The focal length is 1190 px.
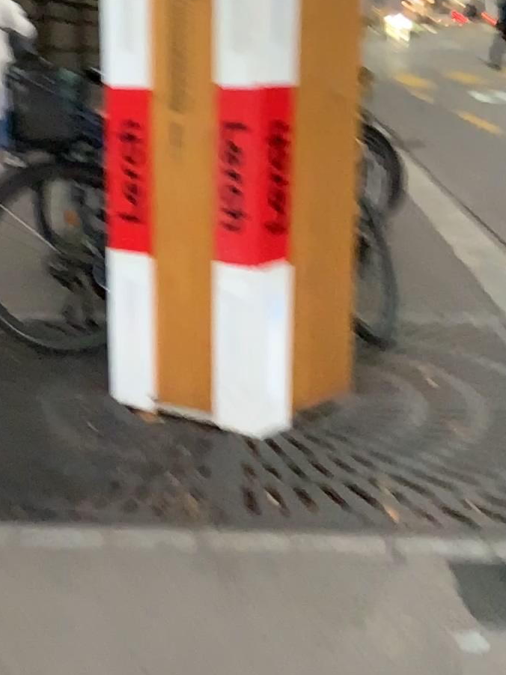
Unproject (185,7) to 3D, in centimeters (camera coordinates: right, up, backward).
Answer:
(-19, 93, -338)

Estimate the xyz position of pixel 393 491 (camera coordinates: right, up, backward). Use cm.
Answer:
(36, -39, -310)

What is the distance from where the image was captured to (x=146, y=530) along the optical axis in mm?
2821

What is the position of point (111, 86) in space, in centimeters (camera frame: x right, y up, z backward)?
(-42, 76, -359)

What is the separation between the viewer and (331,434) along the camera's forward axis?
3539 millimetres

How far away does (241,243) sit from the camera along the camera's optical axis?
3433 mm

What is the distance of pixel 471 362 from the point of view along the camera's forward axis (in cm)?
428

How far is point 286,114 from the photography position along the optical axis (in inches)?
130

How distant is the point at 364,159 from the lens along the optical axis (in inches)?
189

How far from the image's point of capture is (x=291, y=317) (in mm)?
3439

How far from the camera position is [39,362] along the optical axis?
4254mm

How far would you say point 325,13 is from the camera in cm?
331
